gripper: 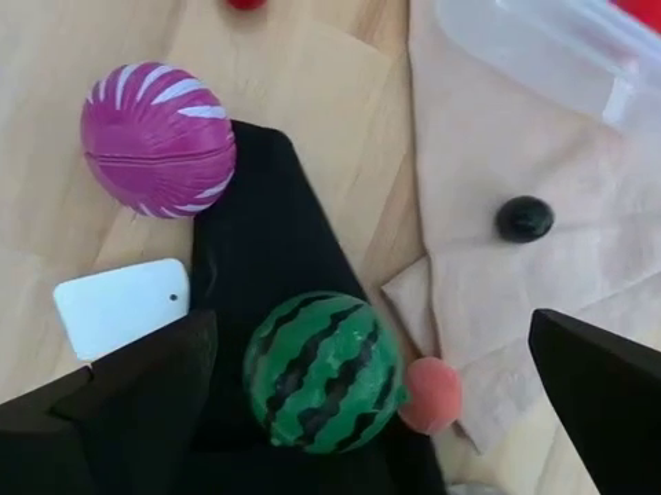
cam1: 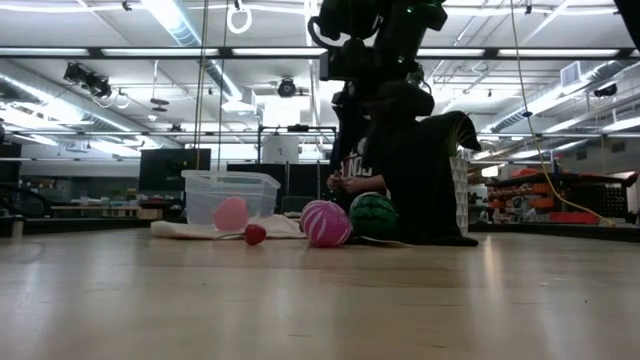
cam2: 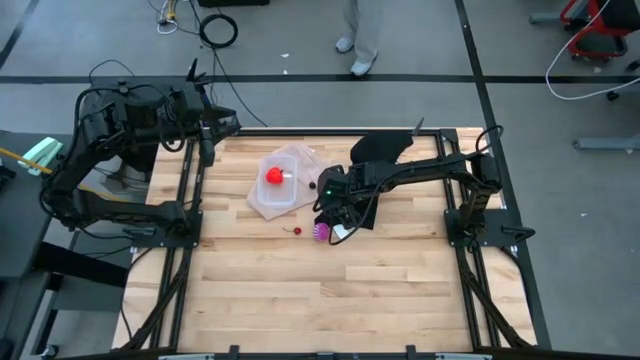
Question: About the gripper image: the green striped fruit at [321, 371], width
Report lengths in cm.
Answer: It's about 5.8 centimeters across.

